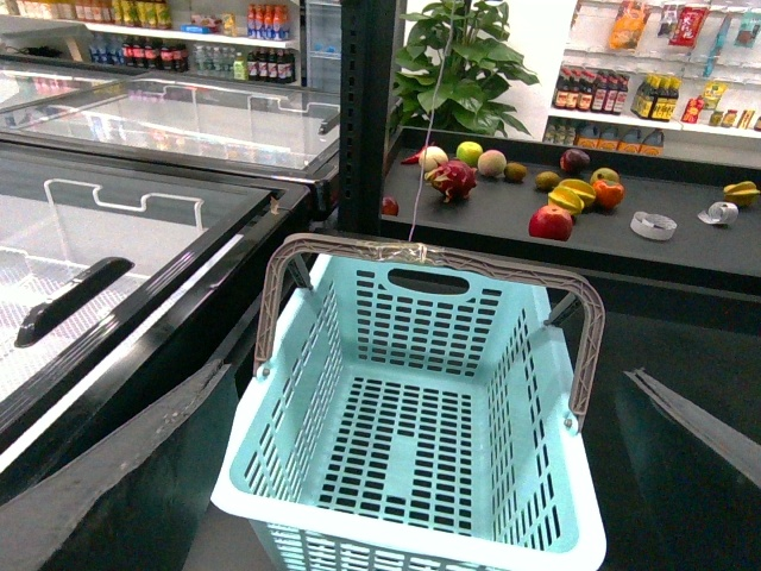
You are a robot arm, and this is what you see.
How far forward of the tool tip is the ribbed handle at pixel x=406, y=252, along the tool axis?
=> Approximately 11.0 inches.
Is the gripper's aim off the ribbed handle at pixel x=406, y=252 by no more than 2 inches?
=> No.
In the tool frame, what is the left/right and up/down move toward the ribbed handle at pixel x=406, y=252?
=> Right 0.5 inches, down 4.0 inches.
